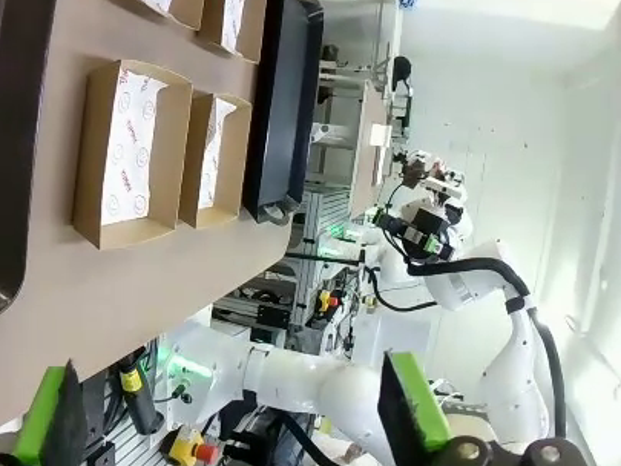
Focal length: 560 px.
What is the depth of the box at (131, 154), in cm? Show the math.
Actual size ~ 15.7 cm
Edges: (121, 248), (142, 63)
Apparent size = sqrt((142 - 121)**2 + (248 - 63)**2) = 186 px
Distance from the camera = focal length * actual size / apparent size = 560 * 15.7 / 186 = 47.3 cm
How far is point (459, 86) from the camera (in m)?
4.688
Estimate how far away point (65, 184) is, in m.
0.399
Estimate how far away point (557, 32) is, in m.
3.774
